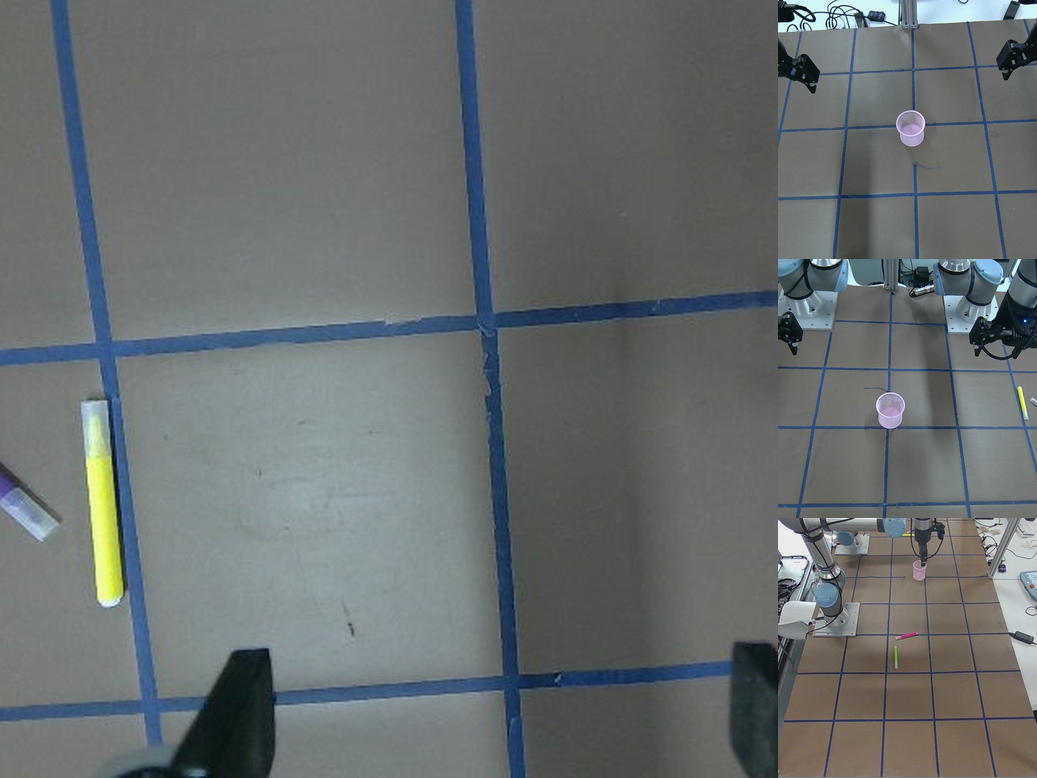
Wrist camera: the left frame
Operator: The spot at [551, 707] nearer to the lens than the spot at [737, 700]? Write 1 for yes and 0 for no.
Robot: 0
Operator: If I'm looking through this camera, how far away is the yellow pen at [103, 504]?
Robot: 488 millimeters
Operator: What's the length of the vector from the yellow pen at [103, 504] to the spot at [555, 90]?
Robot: 379 millimeters
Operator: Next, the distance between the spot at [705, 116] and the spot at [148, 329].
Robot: 366 millimeters
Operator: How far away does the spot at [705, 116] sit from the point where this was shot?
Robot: 441 millimeters
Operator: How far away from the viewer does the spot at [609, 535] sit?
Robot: 476 millimeters
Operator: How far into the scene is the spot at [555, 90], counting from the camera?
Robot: 446 millimeters
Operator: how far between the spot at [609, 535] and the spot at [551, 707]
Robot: 124 millimeters
